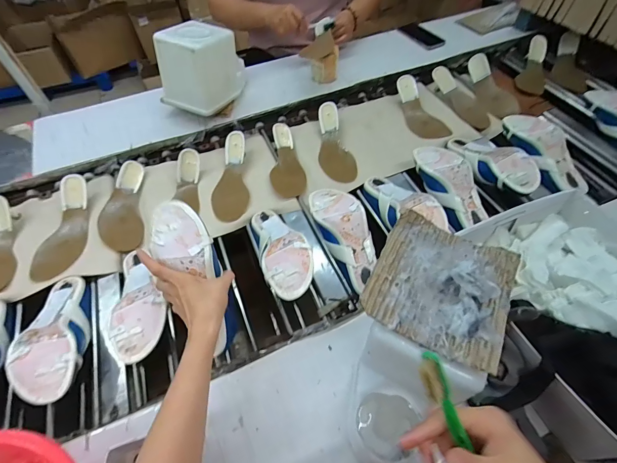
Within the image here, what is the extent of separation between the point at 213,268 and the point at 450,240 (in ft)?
1.109

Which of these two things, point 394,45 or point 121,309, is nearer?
point 121,309

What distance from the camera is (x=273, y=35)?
1121 mm

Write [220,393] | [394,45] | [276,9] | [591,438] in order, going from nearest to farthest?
[591,438] < [220,393] < [276,9] < [394,45]

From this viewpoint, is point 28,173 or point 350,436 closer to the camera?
point 350,436

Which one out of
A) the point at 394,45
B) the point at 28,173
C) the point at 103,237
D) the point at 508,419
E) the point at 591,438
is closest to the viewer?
the point at 508,419

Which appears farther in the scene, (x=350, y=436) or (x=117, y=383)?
(x=117, y=383)

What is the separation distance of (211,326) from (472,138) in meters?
0.795

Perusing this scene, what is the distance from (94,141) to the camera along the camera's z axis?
88.2cm

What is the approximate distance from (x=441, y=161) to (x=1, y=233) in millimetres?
987

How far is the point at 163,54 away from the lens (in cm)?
75.7

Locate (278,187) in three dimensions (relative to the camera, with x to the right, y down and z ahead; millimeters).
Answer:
(-73, -107, 797)

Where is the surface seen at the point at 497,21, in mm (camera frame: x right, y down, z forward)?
(720, -799, 1251)

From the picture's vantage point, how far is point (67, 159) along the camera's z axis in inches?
33.26

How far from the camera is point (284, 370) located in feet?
1.662

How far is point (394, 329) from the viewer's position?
1.217ft

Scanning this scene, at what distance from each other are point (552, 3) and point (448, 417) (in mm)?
1404

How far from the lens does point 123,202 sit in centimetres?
77.5

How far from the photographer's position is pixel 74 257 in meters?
0.706

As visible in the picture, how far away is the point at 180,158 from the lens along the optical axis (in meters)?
0.801

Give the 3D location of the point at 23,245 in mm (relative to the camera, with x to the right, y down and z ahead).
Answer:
(-636, 32, 735)

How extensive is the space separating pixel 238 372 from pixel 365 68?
996mm

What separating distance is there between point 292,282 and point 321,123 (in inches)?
20.27
